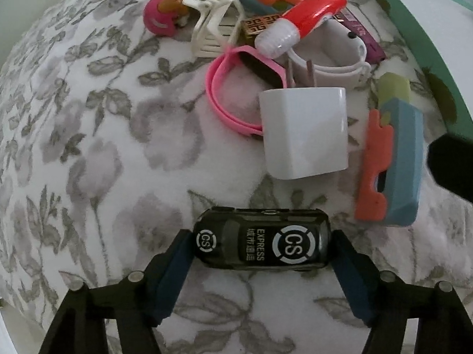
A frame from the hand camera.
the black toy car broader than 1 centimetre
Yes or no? Yes.
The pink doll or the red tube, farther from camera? The pink doll.
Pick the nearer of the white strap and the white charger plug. The white charger plug.
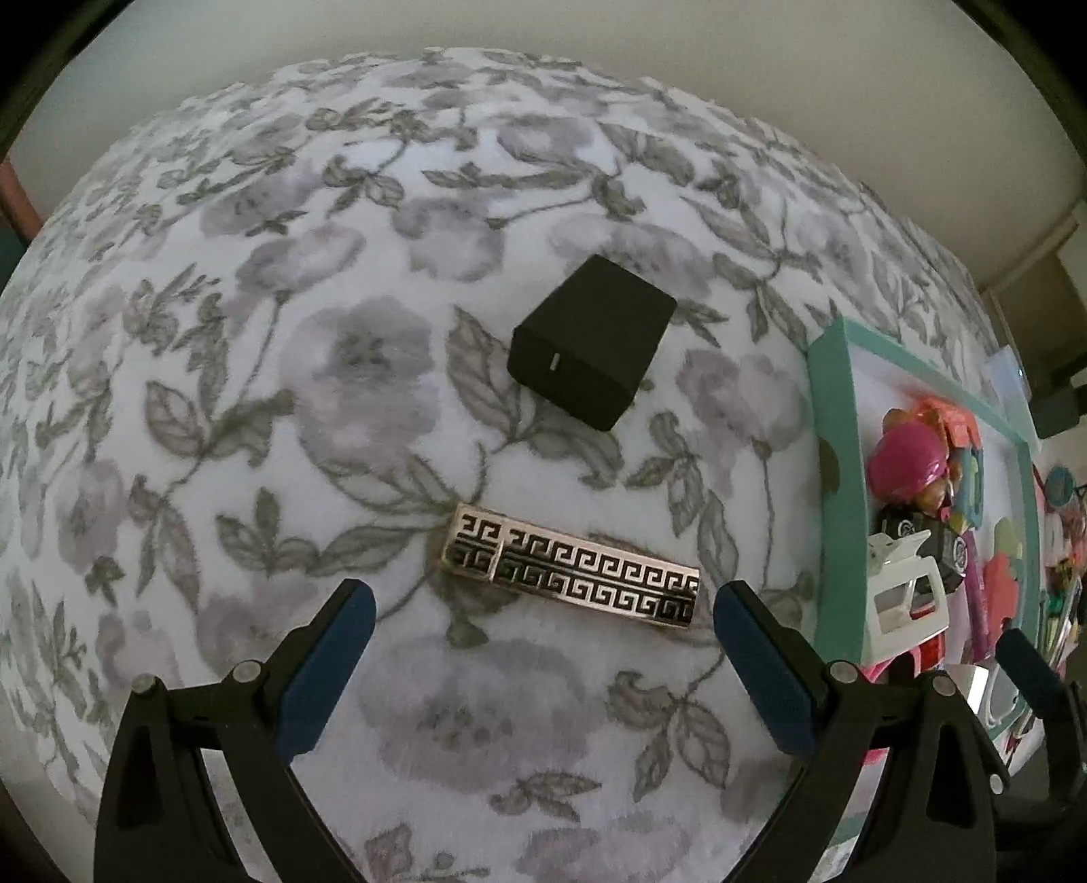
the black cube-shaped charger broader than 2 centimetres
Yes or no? Yes.
